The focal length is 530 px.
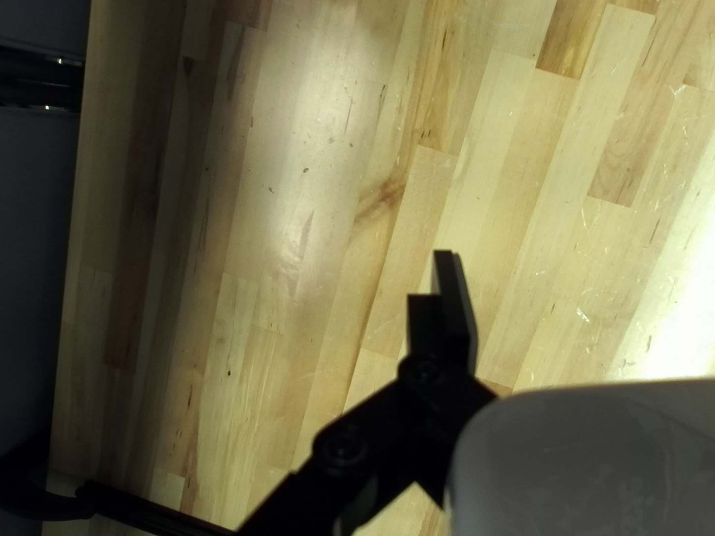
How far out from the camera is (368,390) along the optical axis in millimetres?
491

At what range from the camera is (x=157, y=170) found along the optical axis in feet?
1.58

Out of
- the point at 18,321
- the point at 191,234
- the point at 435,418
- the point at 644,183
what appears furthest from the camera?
the point at 18,321

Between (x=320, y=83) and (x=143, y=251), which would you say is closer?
(x=320, y=83)

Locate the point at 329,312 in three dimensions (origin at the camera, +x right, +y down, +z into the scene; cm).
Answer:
(-2.4, 4.1, 48.0)

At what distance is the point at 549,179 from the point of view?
1.345 feet

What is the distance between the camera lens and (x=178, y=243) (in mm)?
497

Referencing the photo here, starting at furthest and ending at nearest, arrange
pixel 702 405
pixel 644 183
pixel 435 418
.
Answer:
pixel 644 183, pixel 435 418, pixel 702 405

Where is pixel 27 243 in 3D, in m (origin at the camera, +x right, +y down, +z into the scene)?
(-0.307, -0.022, 0.516)

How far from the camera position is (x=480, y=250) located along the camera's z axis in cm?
43.6

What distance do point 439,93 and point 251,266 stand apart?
223mm

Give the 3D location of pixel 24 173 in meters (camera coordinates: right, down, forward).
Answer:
(-0.294, -0.083, 0.489)

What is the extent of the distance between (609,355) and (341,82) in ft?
1.04

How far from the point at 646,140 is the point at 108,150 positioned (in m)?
0.45

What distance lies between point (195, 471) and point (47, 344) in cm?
20.8

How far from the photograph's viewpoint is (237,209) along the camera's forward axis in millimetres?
475

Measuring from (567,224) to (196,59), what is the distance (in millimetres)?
334

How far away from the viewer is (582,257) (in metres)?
0.42

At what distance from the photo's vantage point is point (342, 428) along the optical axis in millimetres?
95

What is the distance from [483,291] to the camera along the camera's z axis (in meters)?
0.44

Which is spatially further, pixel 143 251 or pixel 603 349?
pixel 143 251

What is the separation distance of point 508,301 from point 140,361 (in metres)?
0.36

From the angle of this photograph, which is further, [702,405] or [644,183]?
[644,183]
